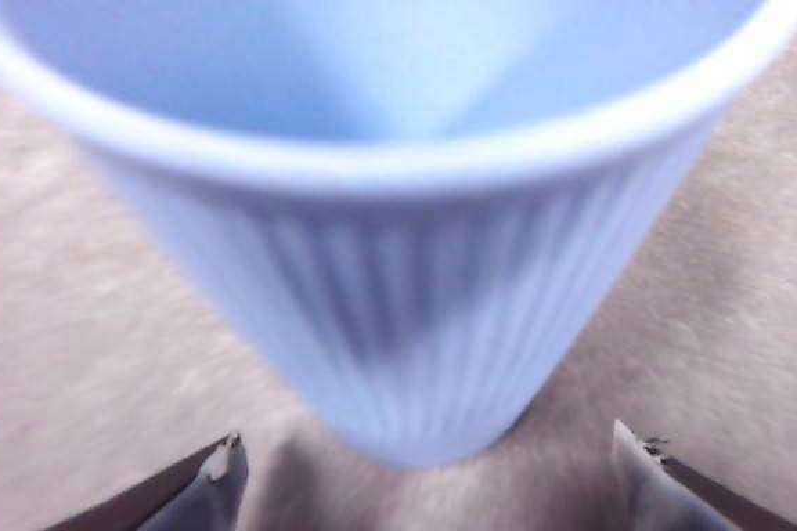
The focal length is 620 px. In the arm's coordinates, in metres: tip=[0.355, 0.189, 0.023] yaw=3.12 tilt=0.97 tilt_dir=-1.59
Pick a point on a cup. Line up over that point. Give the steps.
Cup: at (397, 277)
Where the gripper would land: (433, 450)
Offset right in the image ~ -0.005 m
Offset up in the image ~ -0.021 m, after correcting for the viewing angle (in raw pixels, the point is above the landing spot)
Image right, in the arm's axes = (cos(yaw), sin(yaw)) = (cos(3.12), sin(3.12)) = (-1.000, 0.022)
Image up, in the arm's axes = (-sin(yaw), cos(yaw)) = (-0.022, -1.000)
Move = offset right * image right + offset up * image up = -0.005 * (-1.000, 0.022) + (-0.021) * (-0.022, -1.000) = (0.005, 0.021) m
New position = tip + move = (0.355, 0.189) + (0.005, 0.021) = (0.360, 0.210) m
Distance to move = sqrt(0.005**2 + 0.021**2) = 0.022 m
Lined up to begin with (within 0.02 m)? 0.022 >= 0.02, so no
